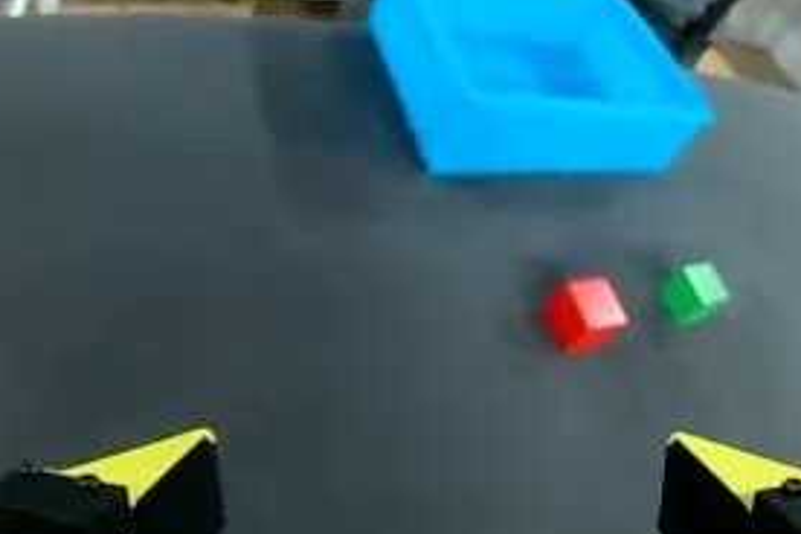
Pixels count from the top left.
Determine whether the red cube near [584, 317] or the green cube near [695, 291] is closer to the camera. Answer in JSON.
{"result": "red cube"}
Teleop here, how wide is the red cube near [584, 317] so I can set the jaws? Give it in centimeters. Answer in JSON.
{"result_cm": 3.9}
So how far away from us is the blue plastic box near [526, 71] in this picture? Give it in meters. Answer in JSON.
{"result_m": 0.497}
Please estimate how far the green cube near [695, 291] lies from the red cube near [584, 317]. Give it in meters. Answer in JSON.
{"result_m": 0.102}
